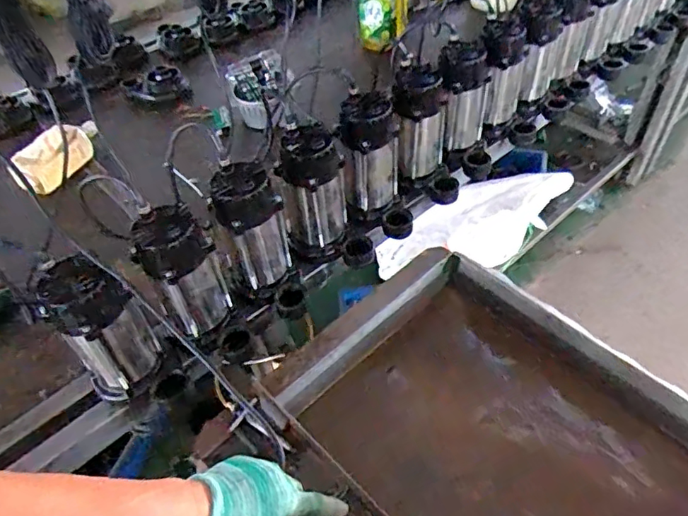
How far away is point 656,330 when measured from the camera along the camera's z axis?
1.765m

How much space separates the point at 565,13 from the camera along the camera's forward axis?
1134mm

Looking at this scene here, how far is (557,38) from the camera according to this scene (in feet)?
3.762

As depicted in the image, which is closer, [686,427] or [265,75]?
[686,427]

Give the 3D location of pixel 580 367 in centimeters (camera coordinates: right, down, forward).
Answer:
(38.7, 18.0, 87.8)

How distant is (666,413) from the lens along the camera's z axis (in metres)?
0.805

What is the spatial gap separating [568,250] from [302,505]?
1714 mm

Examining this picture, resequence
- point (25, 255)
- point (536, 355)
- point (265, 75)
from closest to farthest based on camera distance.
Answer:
1. point (25, 255)
2. point (536, 355)
3. point (265, 75)

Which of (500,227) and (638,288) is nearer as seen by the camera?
(500,227)

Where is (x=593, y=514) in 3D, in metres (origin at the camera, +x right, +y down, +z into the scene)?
(0.386, 0.397, 0.828)

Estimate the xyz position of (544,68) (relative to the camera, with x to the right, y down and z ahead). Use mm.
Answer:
(444, -418, 1182)

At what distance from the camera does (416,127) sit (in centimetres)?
97.4

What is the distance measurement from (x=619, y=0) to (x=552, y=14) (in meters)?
0.283

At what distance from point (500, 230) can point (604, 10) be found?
56.8 cm

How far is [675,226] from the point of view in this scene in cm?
196.4

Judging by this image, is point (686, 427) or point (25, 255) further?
point (686, 427)

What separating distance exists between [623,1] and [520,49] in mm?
411

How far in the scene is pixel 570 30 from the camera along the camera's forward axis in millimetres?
1177

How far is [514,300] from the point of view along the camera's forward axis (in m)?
0.928

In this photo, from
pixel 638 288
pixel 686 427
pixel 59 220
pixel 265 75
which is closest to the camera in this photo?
pixel 686 427

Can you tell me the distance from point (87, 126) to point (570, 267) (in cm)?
161.7

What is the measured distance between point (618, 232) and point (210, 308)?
1735mm

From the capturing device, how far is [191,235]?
729mm
